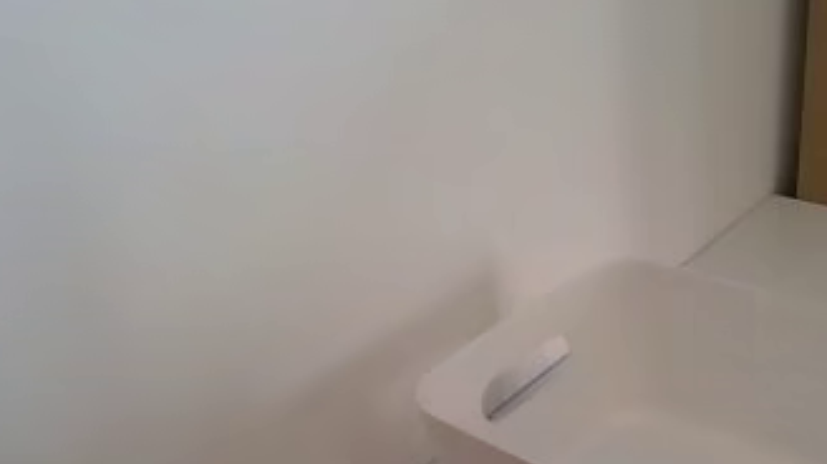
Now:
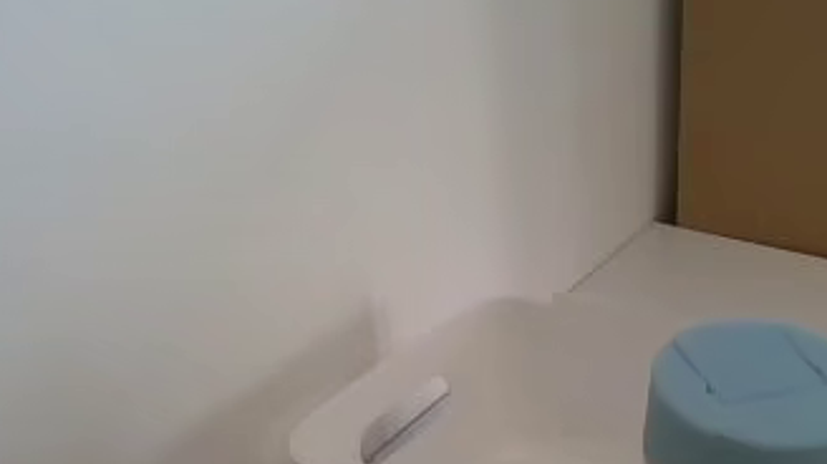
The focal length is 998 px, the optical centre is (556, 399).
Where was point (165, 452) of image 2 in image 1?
[298, 398]
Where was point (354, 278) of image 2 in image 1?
[482, 236]
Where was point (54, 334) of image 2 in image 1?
[201, 276]
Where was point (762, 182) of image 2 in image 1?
out of view
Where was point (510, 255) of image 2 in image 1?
[634, 221]
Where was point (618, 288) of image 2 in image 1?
[741, 258]
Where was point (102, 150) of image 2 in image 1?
[251, 98]
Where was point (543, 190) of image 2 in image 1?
[669, 155]
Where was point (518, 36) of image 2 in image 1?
out of view
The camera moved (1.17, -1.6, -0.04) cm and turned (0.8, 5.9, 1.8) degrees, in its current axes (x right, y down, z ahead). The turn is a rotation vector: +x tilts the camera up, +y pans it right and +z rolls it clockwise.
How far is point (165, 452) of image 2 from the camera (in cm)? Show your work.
Match in image 1: (298, 398)
Lens distortion: small
Corrected for the turn = (298, 398) rotated by (-0.8, -5.9, -1.8) degrees = (185, 422)
Parallax in y = 422 - 452 = -30 px
Pixels from centre = 422 - 399 = 23 px
Depth = (focal length * move down - pixels from centre * move ahead) / parallax = (998 * (-1.6) - 23 * (-0.04)) / (-30) = (-1596.8 - (-0.92)) / (-30) = -1595.88 / (-30) = 53.2 cm
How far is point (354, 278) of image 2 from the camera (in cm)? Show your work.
Match in image 1: (482, 236)
Lens distortion: small
Corrected for the turn = (482, 236) rotated by (-0.8, -5.9, -1.8) degrees = (373, 252)
Parallax in y = 252 - 278 = -26 px
Pixels from centre = 252 - 399 = -147 px
Depth = (focal length * move down - pixels from centre * move ahead) / parallax = (998 * (-1.6) - (-147) * (-0.04)) / (-26) = (-1596.8 - 5.88) / (-26) = -1602.68 / (-26) = 61.6 cm
